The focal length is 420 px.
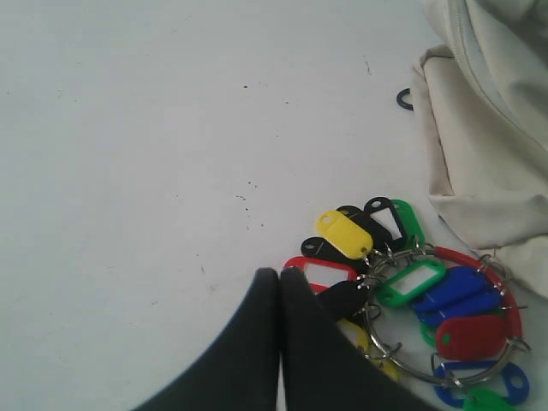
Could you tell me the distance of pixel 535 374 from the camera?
0.727 ft

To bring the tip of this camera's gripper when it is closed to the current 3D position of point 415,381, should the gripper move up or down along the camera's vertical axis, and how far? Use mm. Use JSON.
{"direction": "down", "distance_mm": 70}

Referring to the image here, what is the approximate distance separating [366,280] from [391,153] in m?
0.136

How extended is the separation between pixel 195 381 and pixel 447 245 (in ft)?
0.824

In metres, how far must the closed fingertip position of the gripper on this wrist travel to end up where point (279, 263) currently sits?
0.161

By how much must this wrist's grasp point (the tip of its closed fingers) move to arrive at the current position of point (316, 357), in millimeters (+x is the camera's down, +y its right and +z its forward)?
(-2, 6, -46)

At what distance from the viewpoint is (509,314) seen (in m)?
0.237

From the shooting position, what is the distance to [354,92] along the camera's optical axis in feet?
1.382

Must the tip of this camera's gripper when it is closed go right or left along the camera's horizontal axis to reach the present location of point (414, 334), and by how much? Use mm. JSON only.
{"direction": "right", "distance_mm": 79}

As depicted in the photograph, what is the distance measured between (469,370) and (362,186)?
147 millimetres

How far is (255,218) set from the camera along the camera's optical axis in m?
0.309

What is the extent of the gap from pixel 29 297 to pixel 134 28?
383 millimetres

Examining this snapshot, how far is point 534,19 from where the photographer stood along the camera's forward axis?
230mm

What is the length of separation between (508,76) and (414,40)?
29.1cm

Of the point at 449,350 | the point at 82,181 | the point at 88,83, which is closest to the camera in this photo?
the point at 449,350

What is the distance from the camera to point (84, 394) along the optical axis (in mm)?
228

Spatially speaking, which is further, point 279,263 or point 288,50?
point 288,50

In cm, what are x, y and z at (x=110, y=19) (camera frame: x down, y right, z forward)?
(-22.2, -21.6, 56.6)

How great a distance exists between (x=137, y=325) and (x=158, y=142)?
7.01 inches

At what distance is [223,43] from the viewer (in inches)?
19.89

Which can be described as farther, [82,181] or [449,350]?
[82,181]

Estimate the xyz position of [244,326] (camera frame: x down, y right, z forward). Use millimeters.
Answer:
(28, -6, 85)

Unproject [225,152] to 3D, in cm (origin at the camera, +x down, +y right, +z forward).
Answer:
(-2.9, -4.1, 36.5)

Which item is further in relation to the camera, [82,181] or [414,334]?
[82,181]

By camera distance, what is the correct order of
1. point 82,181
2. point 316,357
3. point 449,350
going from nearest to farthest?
point 316,357 → point 449,350 → point 82,181

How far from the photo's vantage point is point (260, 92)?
0.431 metres

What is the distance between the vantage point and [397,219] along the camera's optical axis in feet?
0.953
